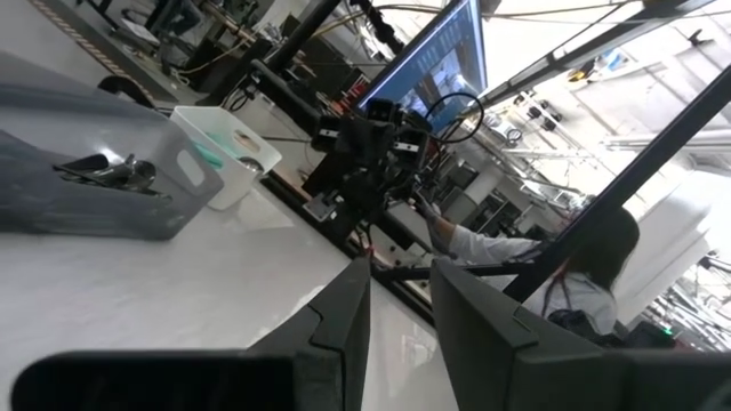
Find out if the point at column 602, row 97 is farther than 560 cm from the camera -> Nope.
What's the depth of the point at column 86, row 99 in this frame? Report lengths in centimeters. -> 42.4 cm.
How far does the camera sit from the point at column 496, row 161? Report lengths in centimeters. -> 443.1 cm.
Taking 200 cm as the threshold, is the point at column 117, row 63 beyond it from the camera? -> Yep.
